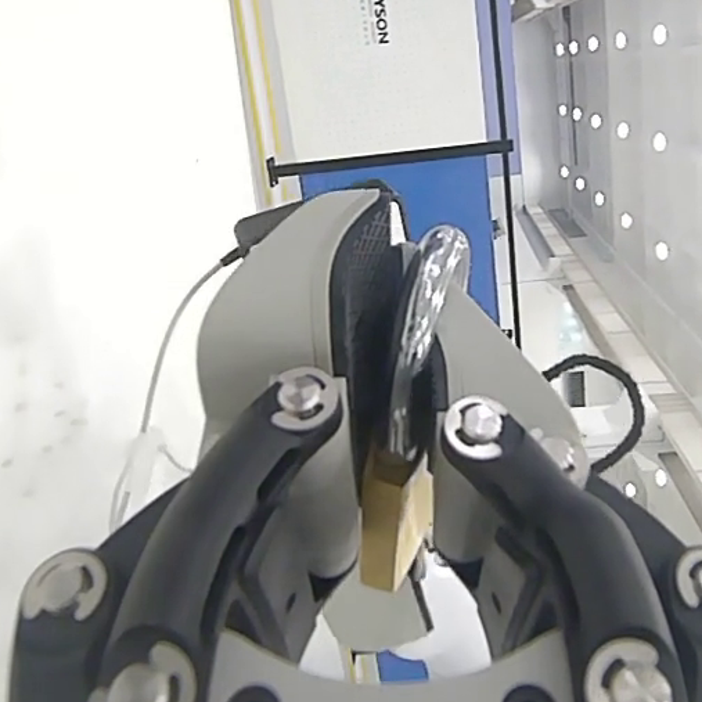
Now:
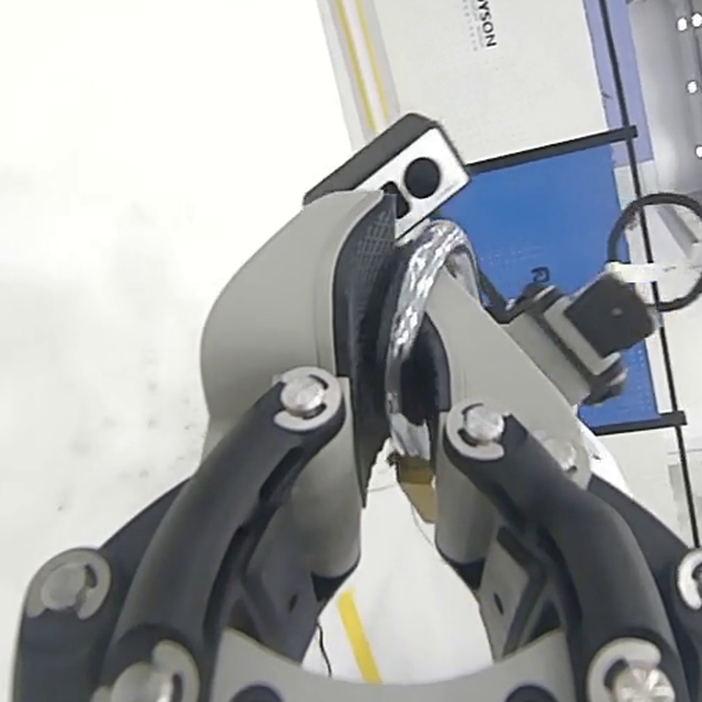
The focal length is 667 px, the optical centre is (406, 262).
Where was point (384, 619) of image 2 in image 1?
hidden
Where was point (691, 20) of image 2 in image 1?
[568, 46]
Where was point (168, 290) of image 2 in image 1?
[48, 261]
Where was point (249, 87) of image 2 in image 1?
[151, 52]
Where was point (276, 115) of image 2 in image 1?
[175, 85]
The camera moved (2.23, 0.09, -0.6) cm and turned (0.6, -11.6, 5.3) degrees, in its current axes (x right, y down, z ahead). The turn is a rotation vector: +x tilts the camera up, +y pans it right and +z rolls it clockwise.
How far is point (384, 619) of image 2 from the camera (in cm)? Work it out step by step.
Same point in image 1: hidden, so can't triangulate
Estimated depth ~ 235.2 cm
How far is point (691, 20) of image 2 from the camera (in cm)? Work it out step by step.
Same point in image 1: (568, 46)
Lens distortion: small
With the camera's turn undone = (568, 46) rotated by (-0.6, 11.6, -5.3) degrees = (697, 17)
Parallax in x = 697 - 691 = 6 px, too small to triangulate
Estimated depth ~ 648.0 cm
